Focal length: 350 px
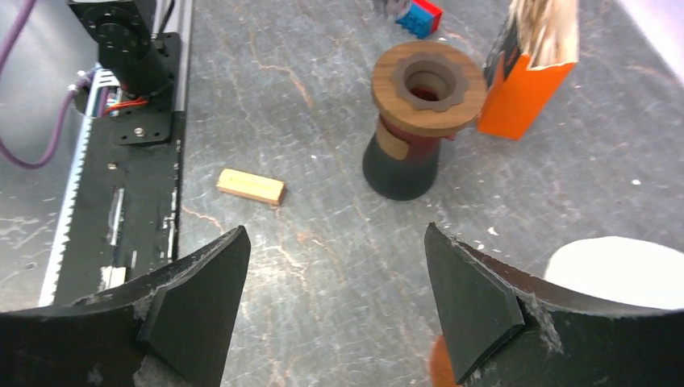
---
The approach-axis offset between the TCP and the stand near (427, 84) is twenty centimetres.
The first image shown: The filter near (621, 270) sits twelve centimetres from the gripper's fingertips.
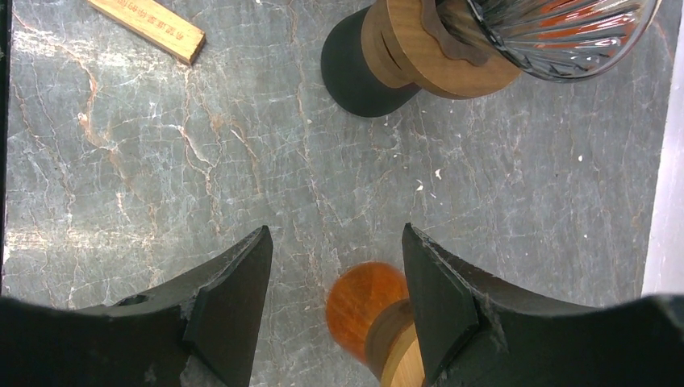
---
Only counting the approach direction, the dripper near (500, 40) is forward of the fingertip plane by four centimetres.
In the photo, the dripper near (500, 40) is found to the right of the gripper.
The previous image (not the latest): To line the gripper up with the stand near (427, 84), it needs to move eight centimetres to the right.
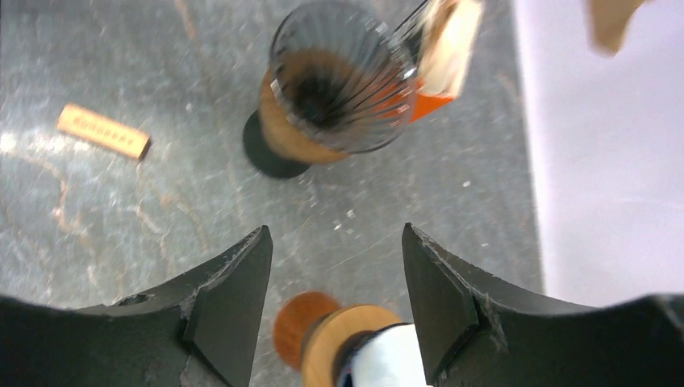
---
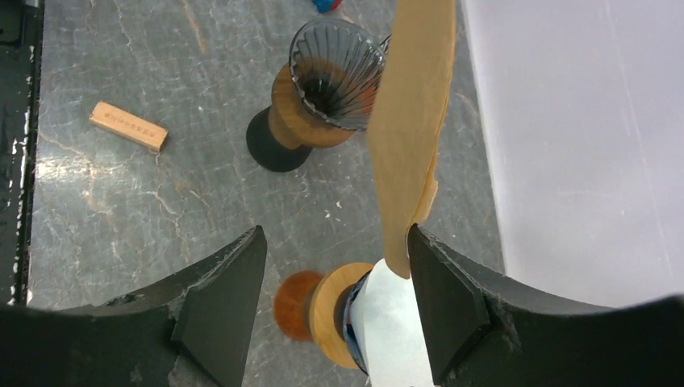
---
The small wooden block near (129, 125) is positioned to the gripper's left.
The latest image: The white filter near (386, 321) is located eighteen centimetres from the end effector's fingertips.
